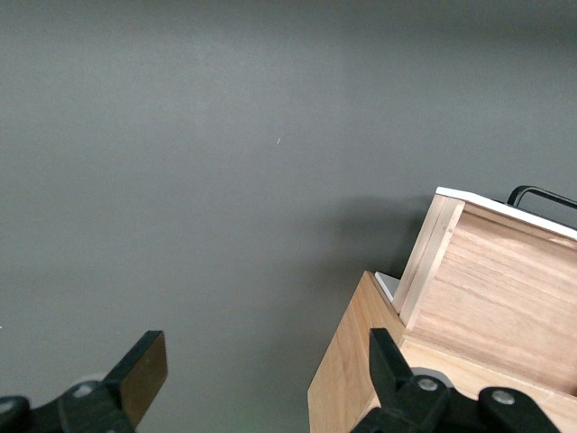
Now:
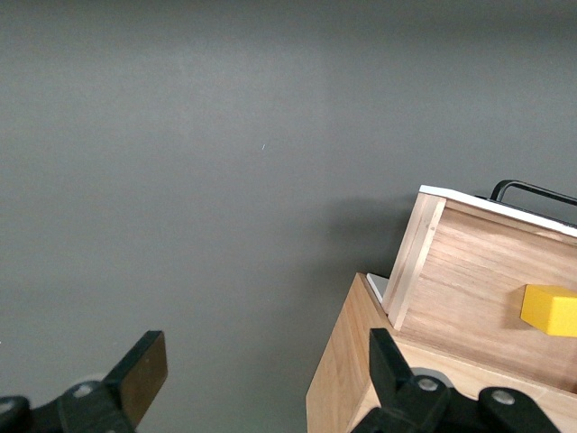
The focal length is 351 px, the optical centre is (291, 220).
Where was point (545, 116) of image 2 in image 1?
[560, 124]
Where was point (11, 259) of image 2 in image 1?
[15, 243]
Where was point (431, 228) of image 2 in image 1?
[448, 230]
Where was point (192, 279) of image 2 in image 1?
[199, 270]
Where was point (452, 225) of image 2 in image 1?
[466, 228]
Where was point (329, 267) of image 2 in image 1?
[337, 264]
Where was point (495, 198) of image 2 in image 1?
[512, 203]
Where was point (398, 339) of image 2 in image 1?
[410, 339]
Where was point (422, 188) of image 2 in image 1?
[439, 190]
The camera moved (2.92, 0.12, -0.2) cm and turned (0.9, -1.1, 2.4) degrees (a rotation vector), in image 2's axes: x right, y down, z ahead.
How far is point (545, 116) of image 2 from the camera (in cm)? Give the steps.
In image 1: (560, 124)
Lens distortion: small
With the camera's turn undone = (560, 124) rotated by (-0.9, 1.1, -2.4) degrees = (565, 117)
Disparity in x = 565 - 545 = 20 px
Pixels from centre = 565 - 291 = 274 px
Depth = (focal length * move right - pixels from centre * move ahead) / disparity = (351 * 2.92 - 274 * (-0.2)) / 20 = (1024.92 - (-54.8)) / 20 = 1079.72 / 20 = 54.0 cm
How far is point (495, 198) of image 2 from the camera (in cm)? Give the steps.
In image 1: (512, 203)
Lens distortion: small
With the camera's turn undone = (512, 203) rotated by (-0.9, 1.1, -2.4) degrees = (521, 199)
Disparity in x = 521 - 495 = 26 px
Pixels from centre = 521 - 291 = 230 px
Depth = (focal length * move right - pixels from centre * move ahead) / disparity = (351 * 2.92 - 230 * (-0.2)) / 26 = (1024.92 - (-46)) / 26 = 1070.92 / 26 = 41.2 cm
